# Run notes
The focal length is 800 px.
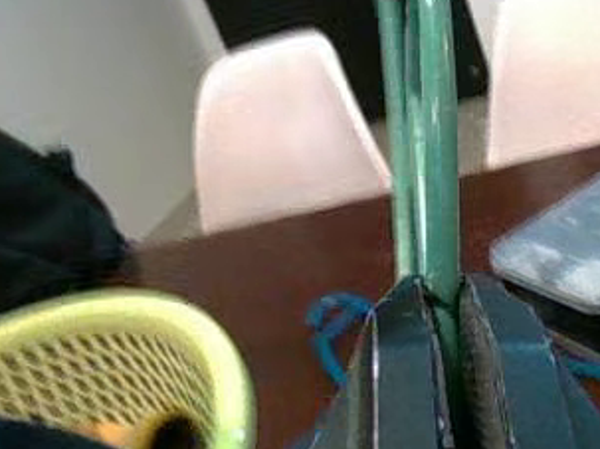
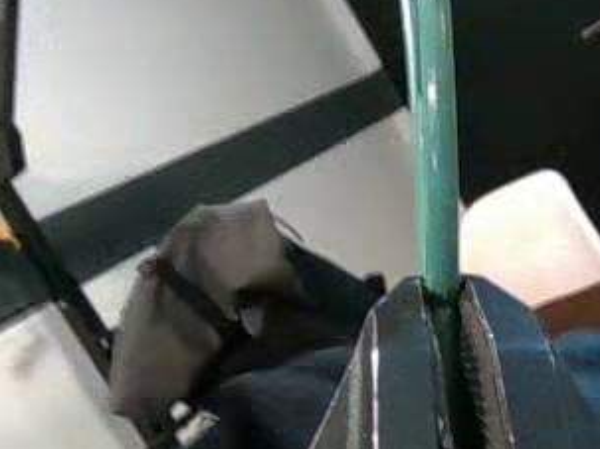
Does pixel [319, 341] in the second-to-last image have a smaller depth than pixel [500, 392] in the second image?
no

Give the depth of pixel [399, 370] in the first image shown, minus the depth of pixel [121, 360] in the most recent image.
-99.8 cm

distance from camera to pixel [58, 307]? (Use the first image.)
approximately 45.3 cm

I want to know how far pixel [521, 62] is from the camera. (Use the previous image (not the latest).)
approximately 111.6 cm

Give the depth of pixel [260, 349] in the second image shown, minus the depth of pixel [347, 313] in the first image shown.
50.0 cm

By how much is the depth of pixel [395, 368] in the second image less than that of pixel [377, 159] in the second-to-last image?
100.8 cm

